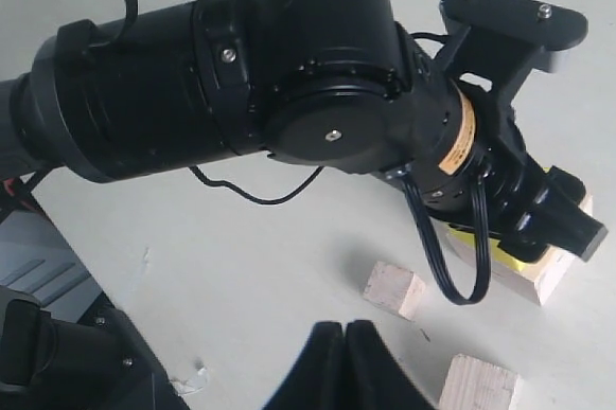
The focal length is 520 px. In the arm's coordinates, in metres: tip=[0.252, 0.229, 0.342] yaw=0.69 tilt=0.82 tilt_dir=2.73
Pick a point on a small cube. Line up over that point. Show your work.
Small cube: pixel (479, 398)
Going straight down, the gripper lands at: (517, 397)
Error right in the picture ≈ -0.025 m
Error up in the picture ≈ -0.001 m
Picture right, in the arm's axes = (cos(yaw), sin(yaw)) = (cos(0.69), sin(0.69)) = (0.771, 0.637)
Picture up, in the arm's axes = (-sin(yaw), cos(yaw)) = (-0.637, 0.771)
Move = error right × picture right + error up × picture up = -0.025 × (0.771, 0.637) + (-0.001) × (-0.637, 0.771) = (-0.019, -0.017) m
Goal = tip + move = (0.252, 0.229) + (-0.019, -0.017) = (0.233, 0.212) m
Distance to move = √((-0.019)² + (-0.017)²) = 0.025 m
Already lined up (within 0.02 m)? 0.025 ≥ 0.02, so no
